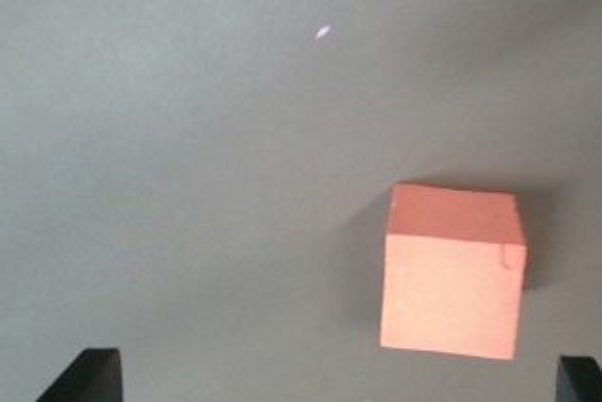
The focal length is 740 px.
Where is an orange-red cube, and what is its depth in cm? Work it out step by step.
Position in the image: (454, 244)
Endpoints: (445, 351), (462, 192)
Size in pixels = sqrt((462 - 445)**2 + (351 - 192)**2) = 160 px
Physical size ~ 7.7 cm
Distance = focal length * physical size / size in pixels = 740 * 7.7 / 160 = 35.6 cm
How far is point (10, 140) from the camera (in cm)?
39.4
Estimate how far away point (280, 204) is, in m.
0.394
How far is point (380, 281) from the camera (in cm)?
40.3
